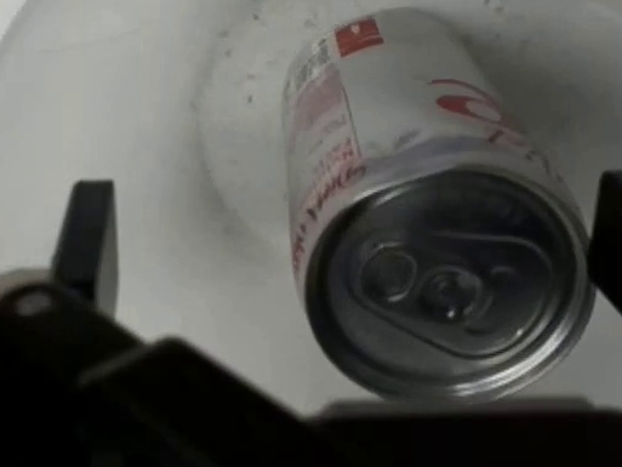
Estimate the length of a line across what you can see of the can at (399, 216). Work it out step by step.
True size ≈ 5.5 cm
Edges: (291, 250), (553, 168)
Size in the image = sqrt((553 - 291)^2 + (250 - 168)^2) = 275 px
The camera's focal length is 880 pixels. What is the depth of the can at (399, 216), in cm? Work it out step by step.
Depth = focal length * true size / size in the image = 880 * 5.5 / 275 = 17.6 cm
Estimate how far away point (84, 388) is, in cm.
9.4
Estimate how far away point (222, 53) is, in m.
0.266
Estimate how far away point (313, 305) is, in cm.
18.0
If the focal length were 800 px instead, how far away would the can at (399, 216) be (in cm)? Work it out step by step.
Depth = focal length * true size / size in the image = 800 * 5.5 / 275 = 16.0 cm
